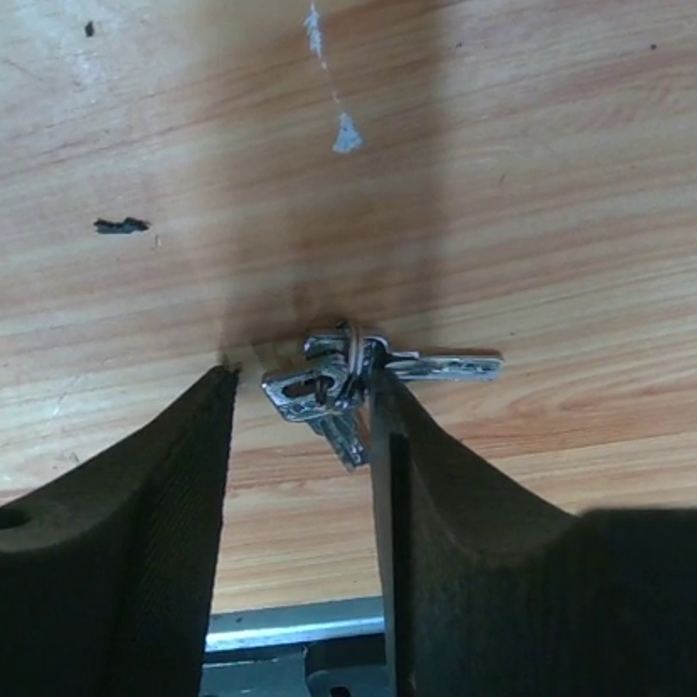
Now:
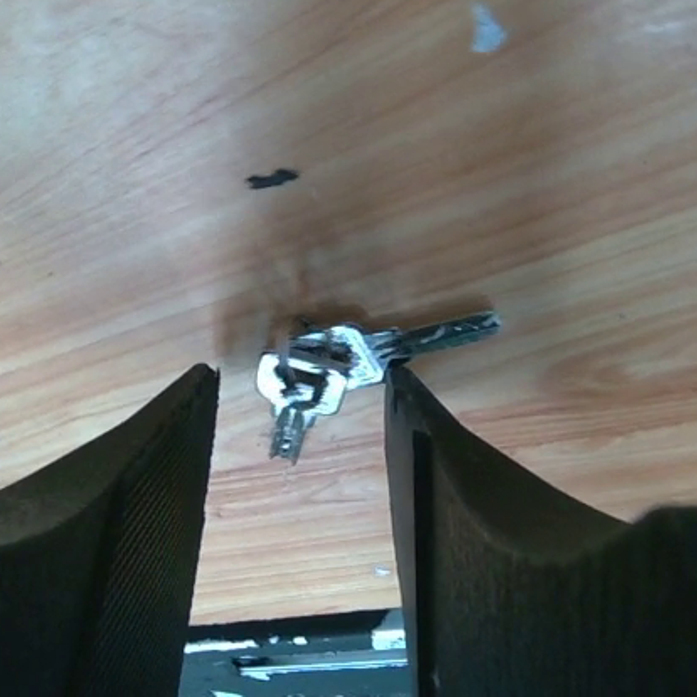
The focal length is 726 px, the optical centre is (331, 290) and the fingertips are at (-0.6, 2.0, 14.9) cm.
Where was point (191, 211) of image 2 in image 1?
[25, 242]
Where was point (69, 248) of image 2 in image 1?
out of view
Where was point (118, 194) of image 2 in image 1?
out of view
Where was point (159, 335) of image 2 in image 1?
out of view
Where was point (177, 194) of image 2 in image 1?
[14, 225]
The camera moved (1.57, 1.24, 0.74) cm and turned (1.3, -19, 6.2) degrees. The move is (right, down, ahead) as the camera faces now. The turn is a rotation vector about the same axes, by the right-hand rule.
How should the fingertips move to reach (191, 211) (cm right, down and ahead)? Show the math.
In image 1: (25, 242)
Lens distortion: small
Corrected for the turn = (25, 242) rotated by (-1.3, 19, -6.2) degrees = (280, 280)
Disparity in x = 280 - 191 = 89 px
Pixels from centre = 280 - 331 = -51 px
Depth = (focal length * move right - pixels from centre * move ahead) / disparity = (726 * 1.57 - (-51) * 0.74) / 89 = (1139.82 - (-37.74)) / 89 = 1177.56 / 89 = 13.2 cm
Right of the camera = (x - centre x) * depth / focal length = (191 - 331) * 13.2 / 726 = -2.5 cm
Down from the camera = (y - centre y) * depth / focal length = (211 - 290) * 13.2 / 726 = -1.4 cm
From the fingertips = (right, down, depth) - fingertips = (-2.5, -1.4, 13.2) - (-0.6, 2.0, 14.9) = (-1.9, -3.4, -1.7) cm
Would closing now pinch that exact spot? no
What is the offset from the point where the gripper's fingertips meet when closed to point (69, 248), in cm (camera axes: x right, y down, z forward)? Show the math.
In image 1: out of view, so can't triangulate
Depth by eye ≈ 14.2 cm
Right of the camera = (x - centre x) * depth / focal length = (69 - 331) * 14.2 / 726 = -5.1 cm
Down from the camera = (y - centre y) * depth / focal length = (248 - 290) * 14.2 / 726 = -0.8 cm
From the fingertips = (right, down, depth) - fingertips = (-5.1, -0.8, 14.2) - (-0.6, 2.0, 14.9) = (-4.5, -2.8, -0.7) cm
Would closing now pinch that exact spot? no
